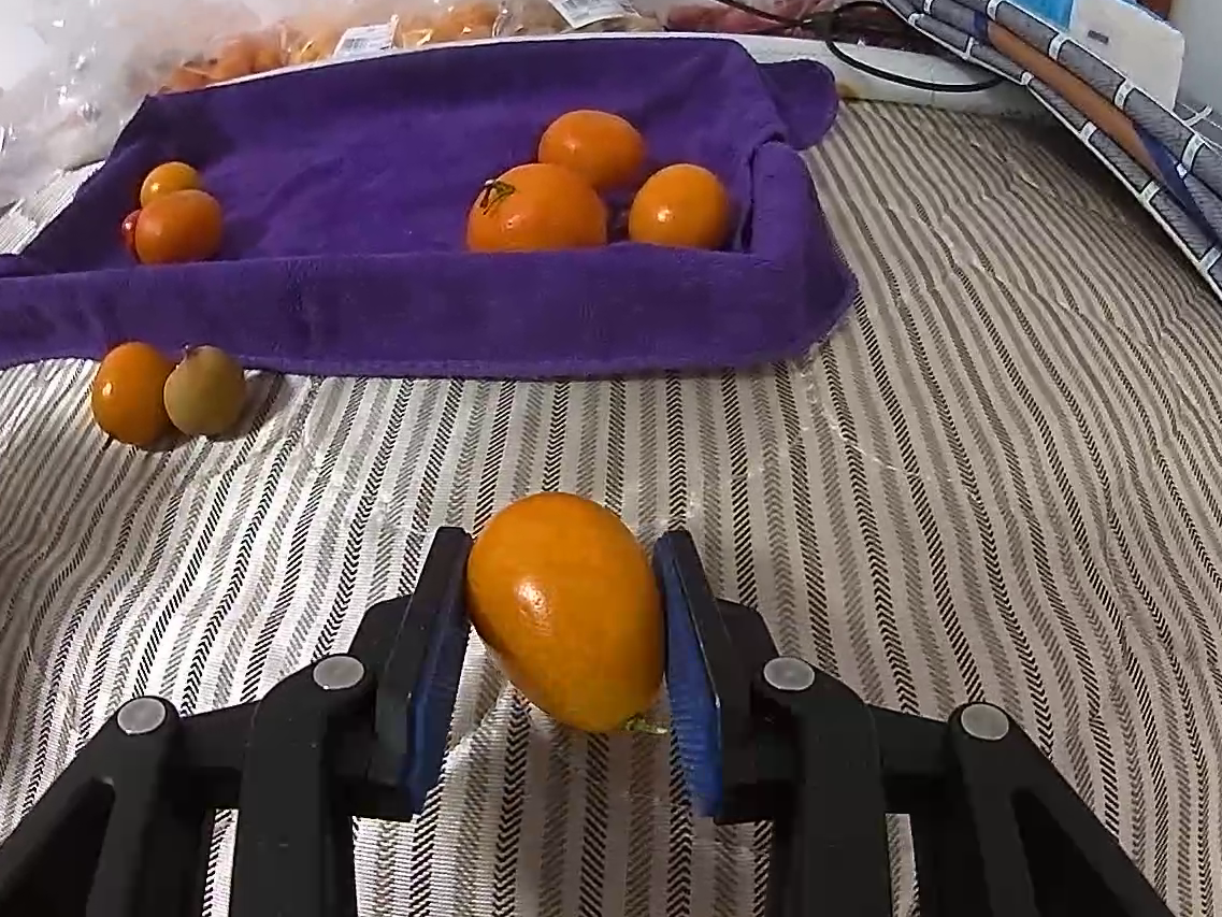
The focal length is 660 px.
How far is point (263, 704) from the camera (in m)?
0.066
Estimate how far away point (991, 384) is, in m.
0.170
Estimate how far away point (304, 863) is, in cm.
4.5
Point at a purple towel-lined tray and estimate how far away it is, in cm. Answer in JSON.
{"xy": [344, 174], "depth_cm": 29.4}
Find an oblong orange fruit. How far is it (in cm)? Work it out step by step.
Position in the image: (564, 606)
Endpoints: (497, 660), (647, 560)
Size in pixels = sqrt((647 - 497)^2 + (660 - 560)^2) = 180 px
Physical size: about 2.8 cm
Distance from the camera = focal length * physical size / size in pixels = 660 * 2.8 / 180 = 10.3 cm
